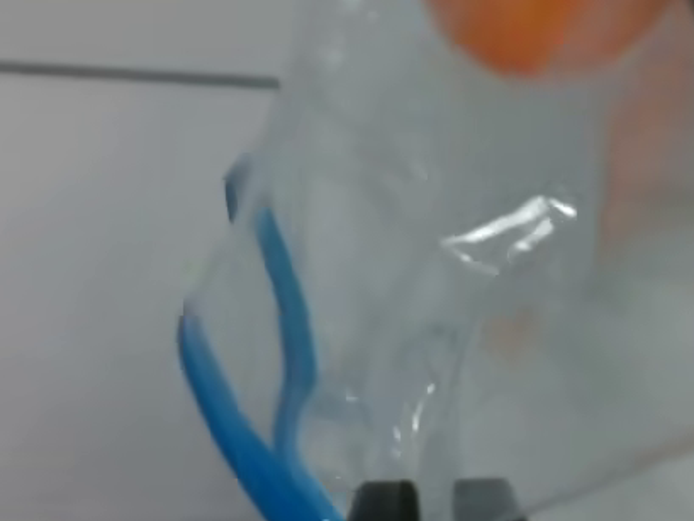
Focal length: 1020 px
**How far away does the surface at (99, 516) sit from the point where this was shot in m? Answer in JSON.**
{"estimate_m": 0.529}

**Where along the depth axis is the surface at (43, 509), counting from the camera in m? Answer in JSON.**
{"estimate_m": 0.527}

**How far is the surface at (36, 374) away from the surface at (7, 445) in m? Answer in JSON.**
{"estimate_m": 0.039}

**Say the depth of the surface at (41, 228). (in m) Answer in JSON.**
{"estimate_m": 0.522}

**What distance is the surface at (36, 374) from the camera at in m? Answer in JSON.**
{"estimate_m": 0.525}

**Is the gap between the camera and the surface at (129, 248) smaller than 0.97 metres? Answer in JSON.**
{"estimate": true}

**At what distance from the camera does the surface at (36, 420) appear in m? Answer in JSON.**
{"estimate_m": 0.526}

